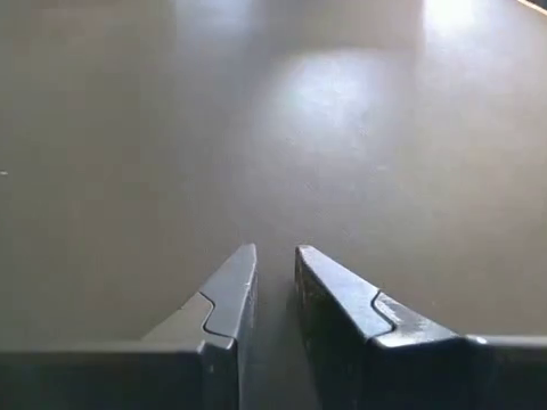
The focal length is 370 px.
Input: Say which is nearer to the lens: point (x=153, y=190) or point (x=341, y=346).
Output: Point (x=341, y=346)
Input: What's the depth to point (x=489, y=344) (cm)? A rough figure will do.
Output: 4 cm
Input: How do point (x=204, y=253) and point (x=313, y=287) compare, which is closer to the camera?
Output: Point (x=313, y=287)
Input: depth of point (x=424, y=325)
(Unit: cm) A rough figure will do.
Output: 6 cm
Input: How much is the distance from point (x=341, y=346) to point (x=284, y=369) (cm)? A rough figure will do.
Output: 3 cm
